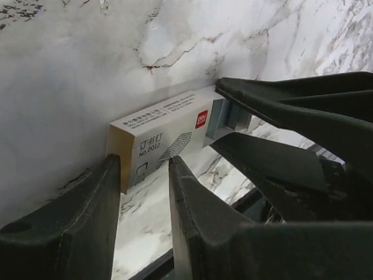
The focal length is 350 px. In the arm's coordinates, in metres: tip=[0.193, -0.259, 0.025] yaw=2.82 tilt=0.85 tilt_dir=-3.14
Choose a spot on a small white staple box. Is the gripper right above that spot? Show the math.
Small white staple box: pixel (161, 131)
Going straight down, the gripper lands at: (144, 163)
Offset right in the picture: about 0.009 m
Offset up in the picture: about 0.014 m
Picture right, in the arm's axes = (cos(yaw), sin(yaw)) = (cos(2.82), sin(2.82)) = (-0.949, 0.316)
Picture up, in the arm's axes = (-sin(yaw), cos(yaw)) = (-0.316, -0.949)
Move = offset right * picture right + offset up * picture up = 0.009 * (-0.949, 0.316) + 0.014 * (-0.316, -0.949) = (-0.013, -0.010) m
Target = tip + move = (0.193, -0.259) + (-0.013, -0.010) = (0.180, -0.269) m
Distance to move = sqrt((-0.013)^2 + (-0.010)^2) = 0.016 m
Lined up (within 0.02 m)? 0.016 < 0.02, so yes
